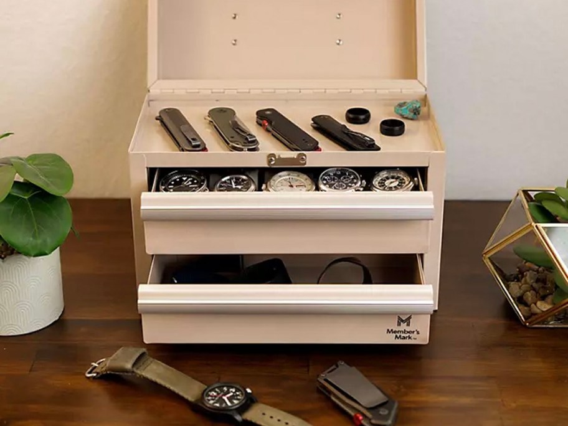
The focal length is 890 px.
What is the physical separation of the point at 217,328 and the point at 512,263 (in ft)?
1.18

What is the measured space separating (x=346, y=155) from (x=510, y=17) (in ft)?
1.30

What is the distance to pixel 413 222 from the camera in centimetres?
93

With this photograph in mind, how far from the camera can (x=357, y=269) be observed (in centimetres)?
107

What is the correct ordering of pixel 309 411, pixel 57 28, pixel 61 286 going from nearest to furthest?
1. pixel 309 411
2. pixel 61 286
3. pixel 57 28

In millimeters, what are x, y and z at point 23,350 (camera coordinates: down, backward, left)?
(147, -952, 279)

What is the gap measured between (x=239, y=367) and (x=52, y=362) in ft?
0.65

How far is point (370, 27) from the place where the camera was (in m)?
1.14

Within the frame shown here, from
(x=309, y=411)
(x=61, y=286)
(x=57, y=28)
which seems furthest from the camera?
(x=57, y=28)

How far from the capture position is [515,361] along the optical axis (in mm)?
929

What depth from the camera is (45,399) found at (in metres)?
0.87

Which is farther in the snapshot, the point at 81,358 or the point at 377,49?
the point at 377,49

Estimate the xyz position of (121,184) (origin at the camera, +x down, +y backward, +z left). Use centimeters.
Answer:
(-4, -130, 24)

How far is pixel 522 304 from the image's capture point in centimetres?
101

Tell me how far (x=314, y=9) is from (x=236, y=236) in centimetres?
36

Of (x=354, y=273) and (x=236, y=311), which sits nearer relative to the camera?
(x=236, y=311)

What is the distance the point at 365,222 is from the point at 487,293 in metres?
0.22

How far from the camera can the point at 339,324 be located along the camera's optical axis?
91 cm

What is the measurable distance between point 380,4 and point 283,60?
14 centimetres

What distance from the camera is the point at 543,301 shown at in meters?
0.99

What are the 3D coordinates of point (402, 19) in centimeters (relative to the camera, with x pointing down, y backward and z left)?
(-25, -114, -15)

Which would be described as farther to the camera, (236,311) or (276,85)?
(276,85)

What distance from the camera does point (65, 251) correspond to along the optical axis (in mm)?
1146
